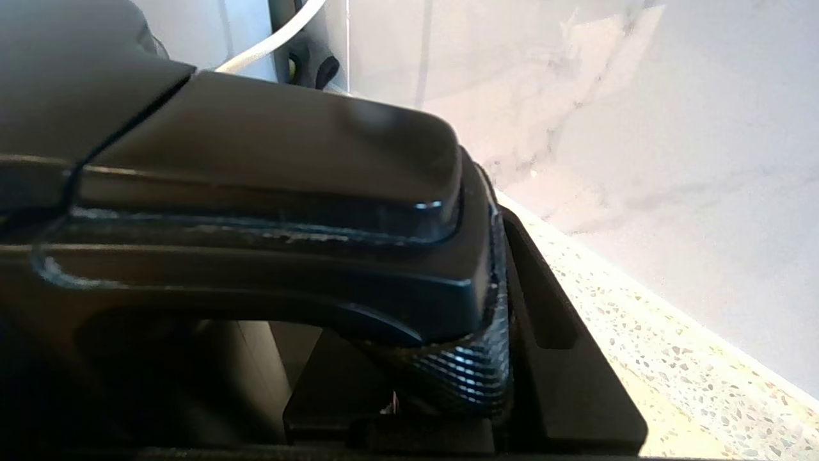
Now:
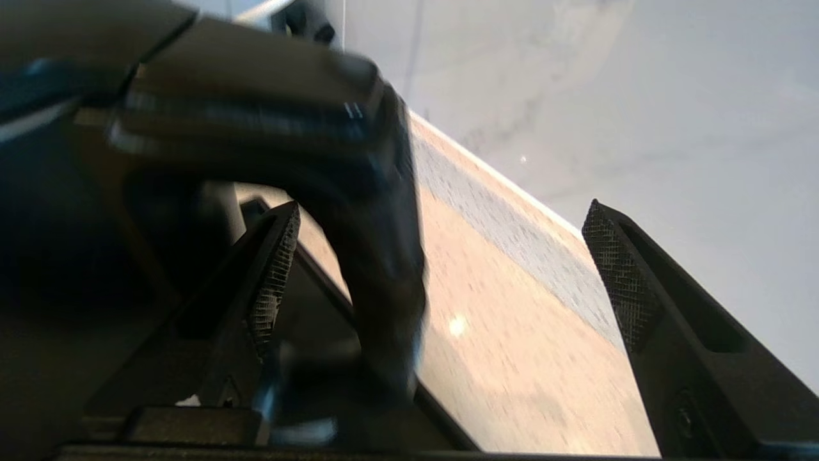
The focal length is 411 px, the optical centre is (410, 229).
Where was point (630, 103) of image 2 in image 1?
[668, 129]
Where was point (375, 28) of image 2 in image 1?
[381, 56]
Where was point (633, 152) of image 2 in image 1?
[674, 182]
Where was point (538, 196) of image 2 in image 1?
[564, 230]
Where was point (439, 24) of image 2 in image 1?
[449, 50]
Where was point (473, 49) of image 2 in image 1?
[486, 75]
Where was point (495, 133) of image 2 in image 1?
[513, 163]
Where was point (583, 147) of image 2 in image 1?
[614, 177]
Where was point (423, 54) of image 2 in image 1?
[433, 82]
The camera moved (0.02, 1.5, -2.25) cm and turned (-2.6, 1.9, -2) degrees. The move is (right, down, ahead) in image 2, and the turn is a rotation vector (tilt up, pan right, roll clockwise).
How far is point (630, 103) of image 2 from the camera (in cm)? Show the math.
In image 1: (668, 129)
Lens distortion: small
Corrected for the turn = (668, 129) rotated by (2.6, -1.9, 2) degrees = (656, 120)
Shift in x = 656 - 630 = 26 px
Pixels from centre = 656 - 410 = 246 px
Depth = (focal length * move right - pixels from centre * move ahead) / shift = (411 * 0.02 - 246 * (-2.25)) / 26 = (8.22 - (-553.5)) / 26 = 561.72 / 26 = 21.6 cm
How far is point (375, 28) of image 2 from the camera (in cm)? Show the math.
In image 1: (381, 56)
Lens distortion: small
Corrected for the turn = (381, 56) rotated by (2.6, -1.9, 2) degrees = (373, 32)
Shift in y = 32 - 28 = 4 px, too small to triangulate
Depth ~ 35.5 cm
